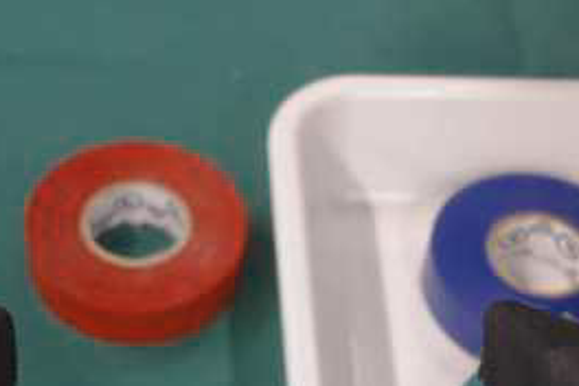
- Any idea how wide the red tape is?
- 3 inches wide.
